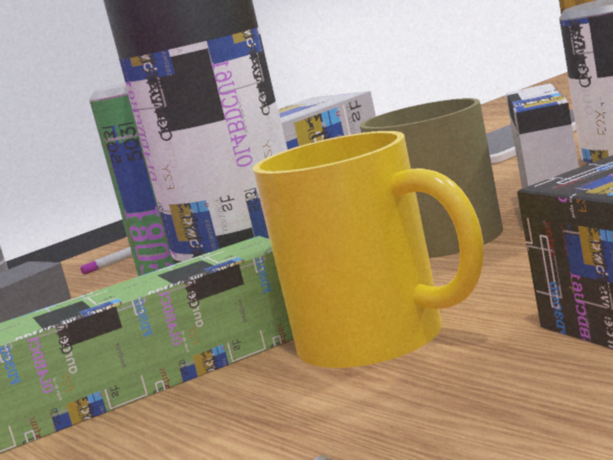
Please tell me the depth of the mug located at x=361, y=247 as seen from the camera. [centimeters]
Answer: 41.6 cm.
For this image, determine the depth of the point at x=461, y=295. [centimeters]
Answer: 41.4 cm.
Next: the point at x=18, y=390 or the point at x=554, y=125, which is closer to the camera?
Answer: The point at x=18, y=390.
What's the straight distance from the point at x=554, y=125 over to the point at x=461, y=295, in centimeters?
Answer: 16.4 cm.
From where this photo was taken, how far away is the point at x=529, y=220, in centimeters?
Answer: 40.9 cm.
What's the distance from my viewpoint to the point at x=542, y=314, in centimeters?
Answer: 42.1 cm.
